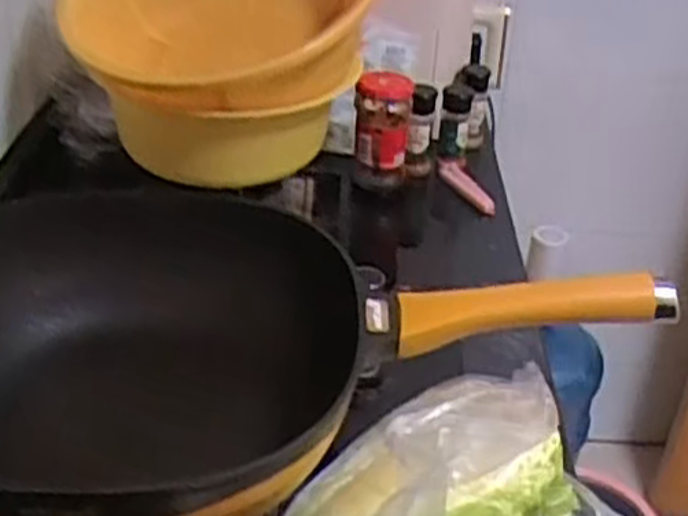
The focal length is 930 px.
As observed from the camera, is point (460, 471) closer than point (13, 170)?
Yes

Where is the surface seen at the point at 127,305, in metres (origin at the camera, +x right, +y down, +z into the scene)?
(-0.165, 0.036, 0.723)

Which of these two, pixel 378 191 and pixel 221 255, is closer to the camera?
pixel 221 255

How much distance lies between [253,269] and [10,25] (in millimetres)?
498

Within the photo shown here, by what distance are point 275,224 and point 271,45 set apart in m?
0.46

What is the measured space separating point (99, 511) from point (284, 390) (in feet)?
0.82

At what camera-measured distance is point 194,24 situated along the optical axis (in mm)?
1062

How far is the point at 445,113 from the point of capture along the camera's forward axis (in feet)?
3.75

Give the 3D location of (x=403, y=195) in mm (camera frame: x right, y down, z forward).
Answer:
(70, -74, 1101)

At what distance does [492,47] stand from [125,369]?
867 mm

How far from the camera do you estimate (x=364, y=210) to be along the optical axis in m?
1.09

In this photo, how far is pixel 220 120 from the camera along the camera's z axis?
0.88m

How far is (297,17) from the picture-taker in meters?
1.08

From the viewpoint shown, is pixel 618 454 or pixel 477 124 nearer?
pixel 477 124

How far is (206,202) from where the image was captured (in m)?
0.72

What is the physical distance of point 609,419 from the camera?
1.74 meters

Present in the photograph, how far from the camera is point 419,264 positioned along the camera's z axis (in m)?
1.12

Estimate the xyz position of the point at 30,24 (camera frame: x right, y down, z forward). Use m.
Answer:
(-0.348, -0.261, 1.065)

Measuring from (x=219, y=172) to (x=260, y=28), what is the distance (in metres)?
0.21

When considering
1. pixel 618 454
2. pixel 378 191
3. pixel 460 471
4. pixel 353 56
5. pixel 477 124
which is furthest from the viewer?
pixel 618 454

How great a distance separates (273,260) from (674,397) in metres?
1.26

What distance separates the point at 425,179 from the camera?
3.711ft

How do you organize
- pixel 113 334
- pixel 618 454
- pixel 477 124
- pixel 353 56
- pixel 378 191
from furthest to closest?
1. pixel 618 454
2. pixel 477 124
3. pixel 378 191
4. pixel 353 56
5. pixel 113 334
